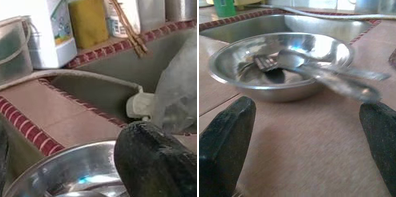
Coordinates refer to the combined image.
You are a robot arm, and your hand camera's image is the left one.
[request] The point at (121,167) is how far from the camera? I need it in meters. Answer in JSON.
[reply] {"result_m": 0.105}
[request] Estimate the distance from the camera to the point at (71,51). I need it in meters. Answer in JSON.
[reply] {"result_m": 0.552}
[request] Which of these two is further from the camera: the point at (37,31), the point at (129,174)? Answer in JSON.
[reply] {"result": "point at (37,31)"}
